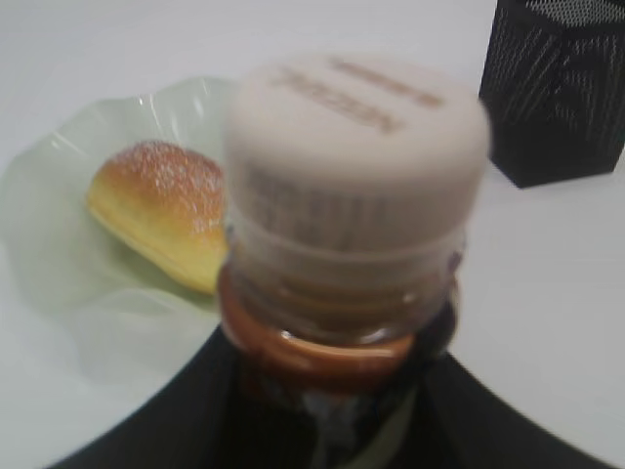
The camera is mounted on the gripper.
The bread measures 0.058 meters across.
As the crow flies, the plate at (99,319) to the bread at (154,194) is 0.074 meters.
